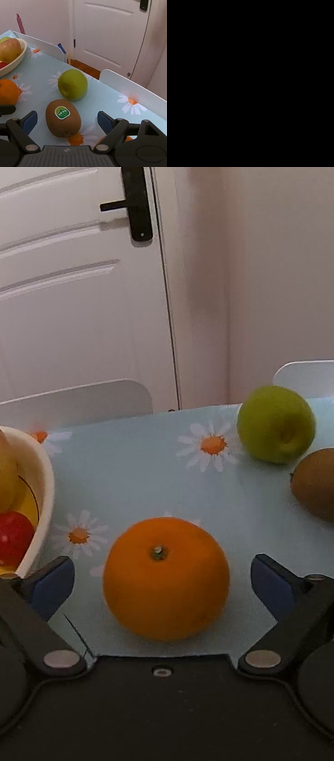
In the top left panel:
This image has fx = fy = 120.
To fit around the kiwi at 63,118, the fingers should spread 4.8 cm.
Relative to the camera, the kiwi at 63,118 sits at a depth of 15.5 cm.
